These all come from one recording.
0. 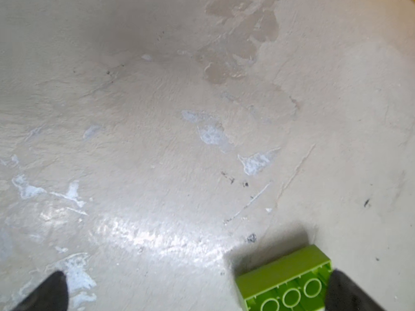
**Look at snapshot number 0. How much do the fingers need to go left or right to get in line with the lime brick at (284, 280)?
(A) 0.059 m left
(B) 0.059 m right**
B

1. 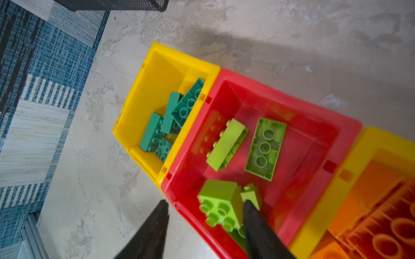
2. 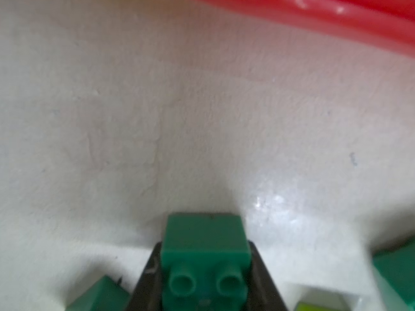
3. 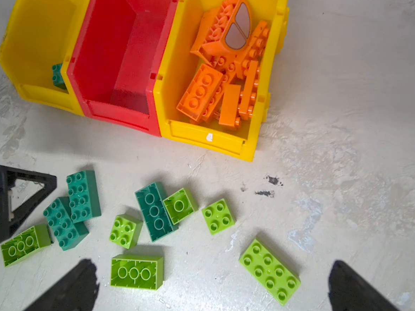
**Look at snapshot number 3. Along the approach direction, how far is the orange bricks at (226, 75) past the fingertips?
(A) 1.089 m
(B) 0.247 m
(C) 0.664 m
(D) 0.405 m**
B

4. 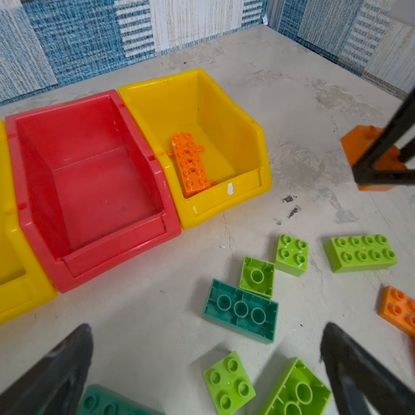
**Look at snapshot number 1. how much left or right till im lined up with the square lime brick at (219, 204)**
0.013 m right

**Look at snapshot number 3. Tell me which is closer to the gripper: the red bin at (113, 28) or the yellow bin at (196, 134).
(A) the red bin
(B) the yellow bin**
B

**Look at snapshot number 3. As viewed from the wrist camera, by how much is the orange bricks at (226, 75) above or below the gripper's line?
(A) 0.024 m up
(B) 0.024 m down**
A

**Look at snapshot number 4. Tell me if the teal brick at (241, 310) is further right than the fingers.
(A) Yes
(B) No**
A

